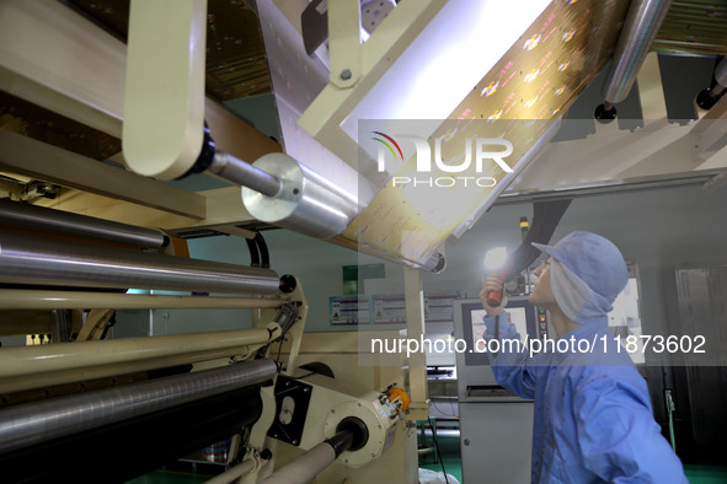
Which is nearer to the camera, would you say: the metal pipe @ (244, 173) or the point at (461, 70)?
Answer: metal pipe @ (244, 173)
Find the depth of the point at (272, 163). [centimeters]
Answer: 116.6
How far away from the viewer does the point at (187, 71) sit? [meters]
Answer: 0.980
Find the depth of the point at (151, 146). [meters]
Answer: 0.982
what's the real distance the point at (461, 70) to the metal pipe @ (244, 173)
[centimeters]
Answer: 73.1
